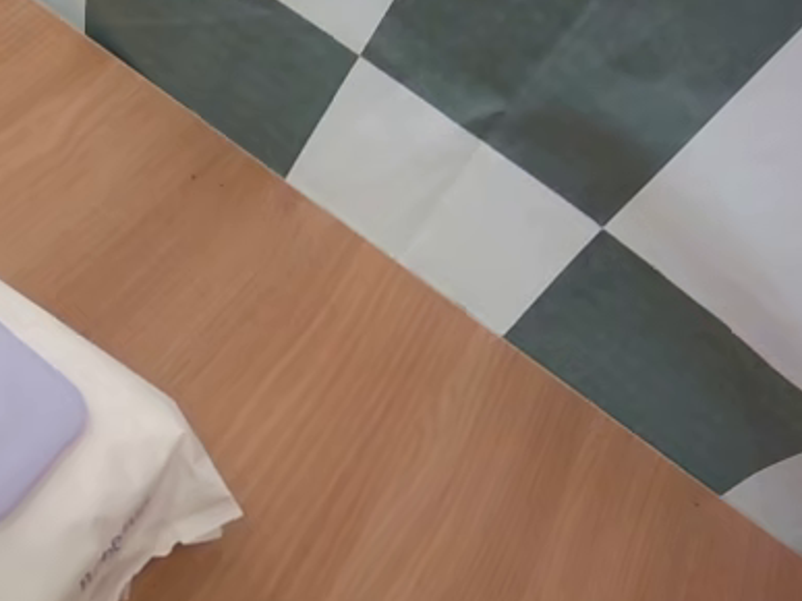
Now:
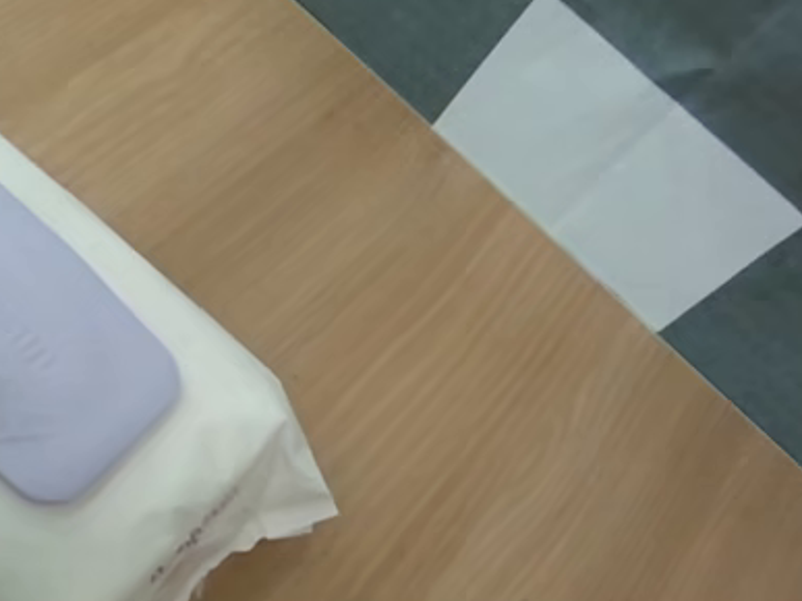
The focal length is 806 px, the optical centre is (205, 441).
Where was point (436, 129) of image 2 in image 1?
[288, 182]
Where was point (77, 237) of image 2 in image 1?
out of view
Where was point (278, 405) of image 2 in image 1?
[177, 421]
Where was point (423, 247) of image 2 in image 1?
[291, 283]
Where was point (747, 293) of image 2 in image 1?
[567, 293]
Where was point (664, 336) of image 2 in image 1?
[508, 339]
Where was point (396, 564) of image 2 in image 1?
[302, 560]
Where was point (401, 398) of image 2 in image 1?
[287, 415]
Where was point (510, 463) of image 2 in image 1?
[391, 460]
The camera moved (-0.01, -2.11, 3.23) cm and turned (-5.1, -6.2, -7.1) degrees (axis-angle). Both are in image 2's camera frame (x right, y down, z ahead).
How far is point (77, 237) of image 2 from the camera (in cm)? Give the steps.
Match in image 1: out of view, so can't triangulate
Estimated depth: about 25.7 cm
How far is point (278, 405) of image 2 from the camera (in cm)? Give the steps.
Match in image 1: (177, 421)
Lens distortion: small
With the camera's turn undone = (177, 421) rotated by (5.1, 6.2, 7.1) degrees = (271, 351)
Disparity in y = 351 - 405 = -54 px
Pixels from centre = 351 - 441 = -90 px
Depth = (focal length * move down - pixels from centre * move ahead) / disparity = (806 * (-2.11) - (-90) * 3.23) / (-54) = (-1700.66 - (-290.7)) / (-54) = -1409.96 / (-54) = 26.1 cm
